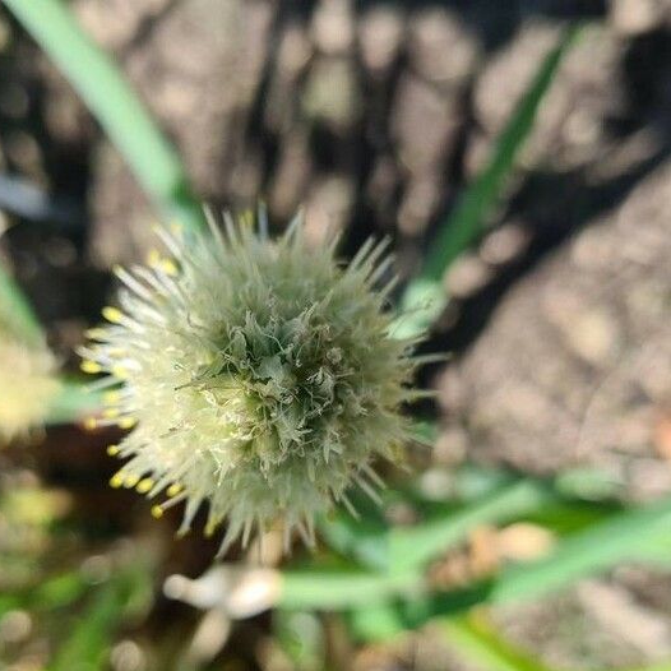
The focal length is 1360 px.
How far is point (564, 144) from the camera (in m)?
0.274
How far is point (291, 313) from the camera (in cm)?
19.0
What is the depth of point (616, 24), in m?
0.264
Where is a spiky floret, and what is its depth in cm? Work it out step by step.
Position in the image: (251, 375)
Endpoints: (106, 309), (397, 449)
Apparent size = √((397 - 106)² + (449 - 309)²) = 323 px
True size ≈ 4.5 cm
Depth = focal length · true size / apparent size = 1360 · 4.5 / 323 = 18.9 cm
